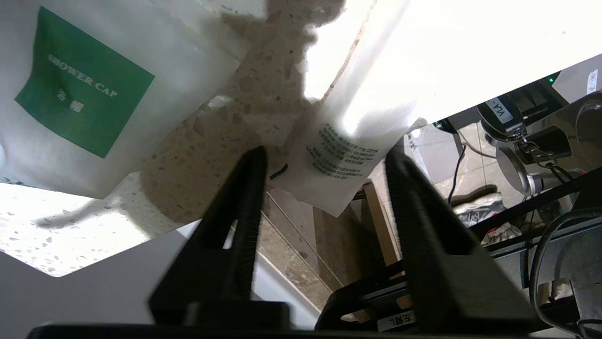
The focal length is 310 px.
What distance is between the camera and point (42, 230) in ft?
0.503

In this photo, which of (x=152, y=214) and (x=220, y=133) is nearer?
(x=220, y=133)

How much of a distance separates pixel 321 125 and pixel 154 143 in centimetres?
5.7

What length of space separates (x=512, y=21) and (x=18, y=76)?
14.9cm

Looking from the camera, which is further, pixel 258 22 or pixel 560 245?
pixel 560 245

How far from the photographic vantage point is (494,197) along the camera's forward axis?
51.51 inches

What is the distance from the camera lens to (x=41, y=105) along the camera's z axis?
8.2 centimetres

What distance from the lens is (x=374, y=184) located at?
1303 mm

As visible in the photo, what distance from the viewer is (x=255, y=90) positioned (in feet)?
0.366

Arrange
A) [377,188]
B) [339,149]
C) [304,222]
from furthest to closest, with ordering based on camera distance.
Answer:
[377,188] → [304,222] → [339,149]

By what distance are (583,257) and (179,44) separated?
278 mm

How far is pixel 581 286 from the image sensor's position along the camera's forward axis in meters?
0.226

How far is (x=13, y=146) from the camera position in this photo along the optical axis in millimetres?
86

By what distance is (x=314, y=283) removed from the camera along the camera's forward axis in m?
0.681

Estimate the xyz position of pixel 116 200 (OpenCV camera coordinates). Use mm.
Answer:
(-88, 13, 143)

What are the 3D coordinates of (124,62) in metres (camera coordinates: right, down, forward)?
(-0.049, -0.030, 0.084)

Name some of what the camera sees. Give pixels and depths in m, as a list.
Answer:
- counter [253,93]: 0.112 m
- long packet [343,165]: 0.115 m
